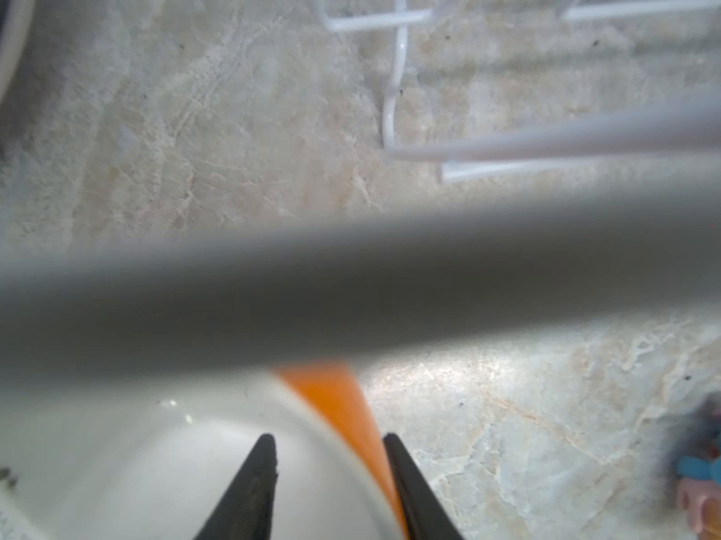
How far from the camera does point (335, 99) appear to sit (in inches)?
4.56

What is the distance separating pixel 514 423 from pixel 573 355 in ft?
0.13

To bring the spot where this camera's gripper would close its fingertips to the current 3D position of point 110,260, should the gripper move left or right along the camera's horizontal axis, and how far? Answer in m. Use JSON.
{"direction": "left", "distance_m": 0.089}

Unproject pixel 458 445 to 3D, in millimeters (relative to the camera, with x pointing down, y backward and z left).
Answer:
(76, -144, -45)

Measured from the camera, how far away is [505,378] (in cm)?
14.2

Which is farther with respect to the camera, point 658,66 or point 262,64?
point 658,66

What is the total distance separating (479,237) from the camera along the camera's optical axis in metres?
0.13

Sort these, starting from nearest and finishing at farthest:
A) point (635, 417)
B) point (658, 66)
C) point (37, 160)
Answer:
point (37, 160)
point (658, 66)
point (635, 417)

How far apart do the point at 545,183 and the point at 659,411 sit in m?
0.12

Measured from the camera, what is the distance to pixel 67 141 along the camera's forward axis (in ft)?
0.34

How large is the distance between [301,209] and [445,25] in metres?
0.08

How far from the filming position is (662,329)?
14.9 cm

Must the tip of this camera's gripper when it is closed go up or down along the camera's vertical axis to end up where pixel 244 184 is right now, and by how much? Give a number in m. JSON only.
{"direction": "up", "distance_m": 0.084}

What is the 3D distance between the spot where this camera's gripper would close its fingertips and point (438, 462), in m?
0.08

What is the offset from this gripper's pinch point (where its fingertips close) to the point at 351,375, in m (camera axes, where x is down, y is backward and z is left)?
(-0.010, -0.039, -0.006)

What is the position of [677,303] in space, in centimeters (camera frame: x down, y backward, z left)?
(1.4, -14.8, -13.8)

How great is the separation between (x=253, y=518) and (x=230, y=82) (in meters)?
0.13

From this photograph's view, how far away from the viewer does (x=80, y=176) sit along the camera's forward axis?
10.6 cm

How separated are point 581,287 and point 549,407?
0.05 m

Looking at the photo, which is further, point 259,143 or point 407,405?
point 407,405

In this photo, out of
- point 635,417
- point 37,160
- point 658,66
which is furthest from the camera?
point 635,417

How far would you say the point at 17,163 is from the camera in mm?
102

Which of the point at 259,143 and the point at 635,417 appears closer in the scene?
the point at 259,143

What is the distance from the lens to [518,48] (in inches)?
4.84

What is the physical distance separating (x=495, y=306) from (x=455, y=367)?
3.0 cm

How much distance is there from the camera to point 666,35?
0.428 ft

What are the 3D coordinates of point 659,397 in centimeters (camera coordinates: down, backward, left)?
(5.5, -15.4, -13.7)
